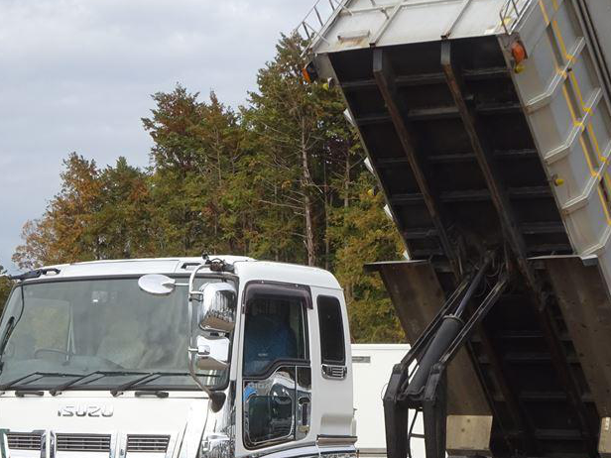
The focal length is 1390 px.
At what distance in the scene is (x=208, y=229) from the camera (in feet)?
191

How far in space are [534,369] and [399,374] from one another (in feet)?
5.86

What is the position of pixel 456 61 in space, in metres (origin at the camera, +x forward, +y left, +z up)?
(11.49, -1.25, 1.38)

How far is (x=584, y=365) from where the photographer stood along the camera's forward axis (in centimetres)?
1279

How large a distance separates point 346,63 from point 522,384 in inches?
152

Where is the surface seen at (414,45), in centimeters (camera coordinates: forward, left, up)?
(1150, -90, 151)

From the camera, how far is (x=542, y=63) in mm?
11427

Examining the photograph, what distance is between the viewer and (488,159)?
11.9 meters

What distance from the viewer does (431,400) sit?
473 inches

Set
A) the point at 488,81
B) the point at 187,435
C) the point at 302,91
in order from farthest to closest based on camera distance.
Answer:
the point at 302,91, the point at 488,81, the point at 187,435

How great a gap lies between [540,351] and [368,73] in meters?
3.32

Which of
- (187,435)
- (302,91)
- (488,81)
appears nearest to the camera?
(187,435)

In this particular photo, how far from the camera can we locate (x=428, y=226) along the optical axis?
13.0 meters

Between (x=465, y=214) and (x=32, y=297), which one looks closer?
(x=32, y=297)

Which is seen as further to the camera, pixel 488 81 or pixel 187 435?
pixel 488 81

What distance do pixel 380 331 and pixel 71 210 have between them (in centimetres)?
3660

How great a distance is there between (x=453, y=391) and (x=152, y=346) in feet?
16.8

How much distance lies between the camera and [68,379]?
9.67 m

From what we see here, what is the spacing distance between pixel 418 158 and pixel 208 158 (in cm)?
4902

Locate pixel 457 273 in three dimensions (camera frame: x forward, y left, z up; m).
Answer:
(12.88, -1.41, -0.41)

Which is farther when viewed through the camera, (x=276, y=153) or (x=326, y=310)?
(x=276, y=153)

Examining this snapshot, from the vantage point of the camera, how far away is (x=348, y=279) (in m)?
41.1

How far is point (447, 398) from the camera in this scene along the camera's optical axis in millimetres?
13417
